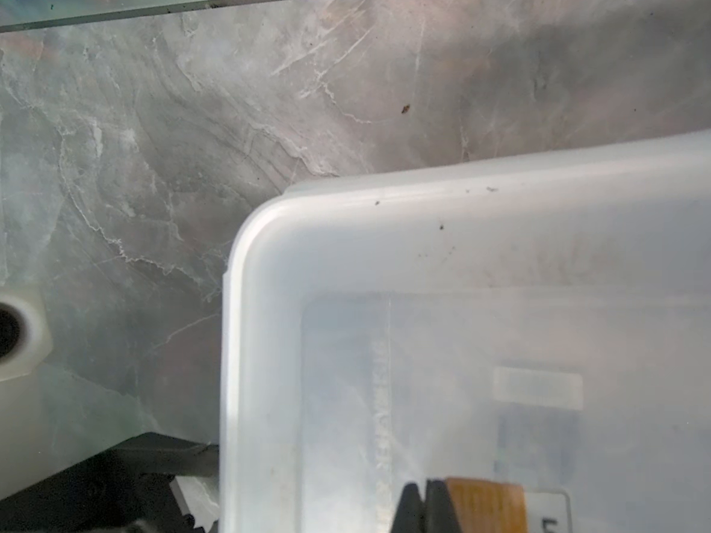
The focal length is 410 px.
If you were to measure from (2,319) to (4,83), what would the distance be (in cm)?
24.5

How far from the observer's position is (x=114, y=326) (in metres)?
0.25

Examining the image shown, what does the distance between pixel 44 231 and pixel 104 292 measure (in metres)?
0.07

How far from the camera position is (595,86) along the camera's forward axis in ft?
0.48

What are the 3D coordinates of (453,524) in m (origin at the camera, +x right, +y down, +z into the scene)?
(0.018, 0.044, 0.071)

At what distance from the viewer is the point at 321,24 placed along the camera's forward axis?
205mm

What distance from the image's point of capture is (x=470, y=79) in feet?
0.55

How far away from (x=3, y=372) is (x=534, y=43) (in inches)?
8.97

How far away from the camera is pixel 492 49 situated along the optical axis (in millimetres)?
165

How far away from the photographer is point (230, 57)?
229 mm

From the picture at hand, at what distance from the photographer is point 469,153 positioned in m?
0.17

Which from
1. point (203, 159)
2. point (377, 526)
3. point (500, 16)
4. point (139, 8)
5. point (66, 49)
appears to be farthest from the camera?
point (66, 49)

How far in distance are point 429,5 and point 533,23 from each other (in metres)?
0.05

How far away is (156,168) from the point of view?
247mm

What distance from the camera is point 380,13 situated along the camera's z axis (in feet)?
0.62

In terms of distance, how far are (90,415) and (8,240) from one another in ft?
0.44

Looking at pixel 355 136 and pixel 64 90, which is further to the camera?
pixel 64 90

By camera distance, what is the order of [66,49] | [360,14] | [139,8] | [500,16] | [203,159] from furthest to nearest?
[66,49]
[139,8]
[203,159]
[360,14]
[500,16]

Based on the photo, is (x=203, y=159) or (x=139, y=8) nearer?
(x=203, y=159)

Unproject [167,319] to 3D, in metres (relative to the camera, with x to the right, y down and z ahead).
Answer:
(-0.100, 0.027, 0.235)

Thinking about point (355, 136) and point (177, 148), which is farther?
point (177, 148)

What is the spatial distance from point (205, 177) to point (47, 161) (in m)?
0.14

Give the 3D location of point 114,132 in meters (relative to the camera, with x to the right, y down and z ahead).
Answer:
(-0.142, -0.075, 0.265)
